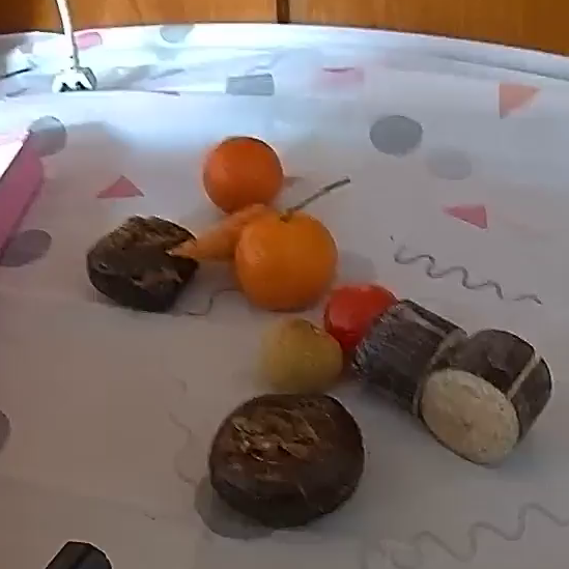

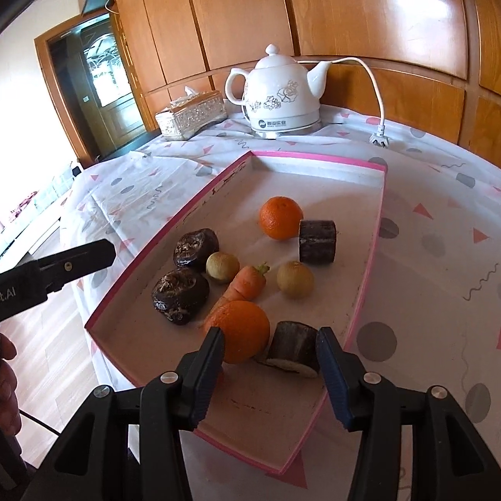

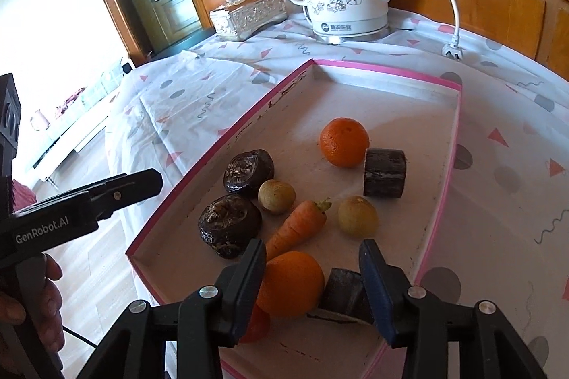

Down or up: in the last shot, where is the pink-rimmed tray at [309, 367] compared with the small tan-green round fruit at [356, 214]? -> Down
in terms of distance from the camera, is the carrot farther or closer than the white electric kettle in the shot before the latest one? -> Closer
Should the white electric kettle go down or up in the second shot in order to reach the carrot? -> Down
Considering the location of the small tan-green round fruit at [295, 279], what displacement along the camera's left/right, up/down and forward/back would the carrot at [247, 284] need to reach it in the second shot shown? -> 3.3 cm to the right, then 0.4 cm up, then 0.4 cm back
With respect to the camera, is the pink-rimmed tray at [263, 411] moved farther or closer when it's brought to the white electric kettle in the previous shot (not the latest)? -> Farther
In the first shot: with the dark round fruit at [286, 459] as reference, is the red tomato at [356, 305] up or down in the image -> Up
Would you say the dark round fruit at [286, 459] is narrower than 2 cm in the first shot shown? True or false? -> False
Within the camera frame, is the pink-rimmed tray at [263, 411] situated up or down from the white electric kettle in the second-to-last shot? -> Down
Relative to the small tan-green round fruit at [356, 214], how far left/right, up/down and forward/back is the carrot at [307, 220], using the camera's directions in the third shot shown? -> 3.1 cm to the left, then 0.4 cm down, then 0.5 cm forward
